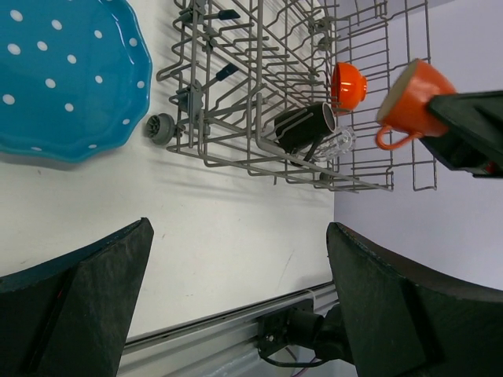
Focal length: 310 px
> If the robot turns its camera a little to the right, does the mug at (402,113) move toward the middle of the view?
yes
> If a rail moved the gripper sideways until it reached the mug, would it carry the gripper right or left in the camera image?
right
